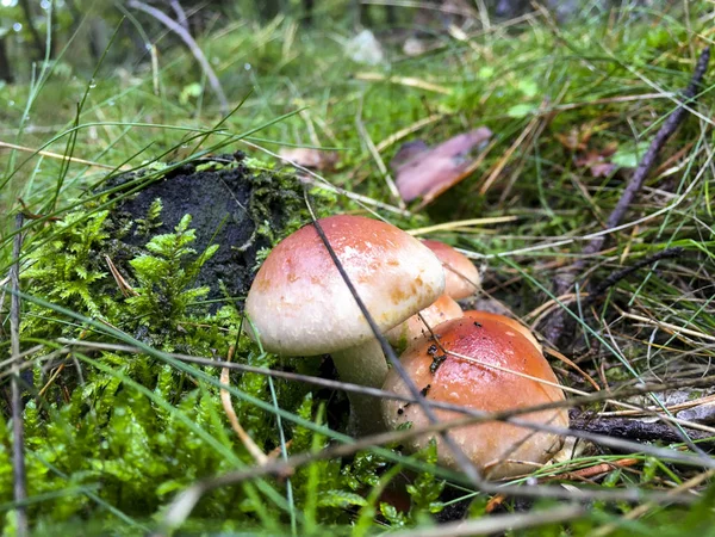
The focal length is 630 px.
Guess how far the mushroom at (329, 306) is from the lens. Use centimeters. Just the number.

16.1

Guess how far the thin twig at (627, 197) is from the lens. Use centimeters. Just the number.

26.5

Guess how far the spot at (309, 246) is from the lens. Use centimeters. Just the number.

17.5

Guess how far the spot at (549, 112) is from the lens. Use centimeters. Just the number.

33.9

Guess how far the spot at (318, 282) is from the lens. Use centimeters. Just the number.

16.5

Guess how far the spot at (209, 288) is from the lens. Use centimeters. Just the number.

21.1

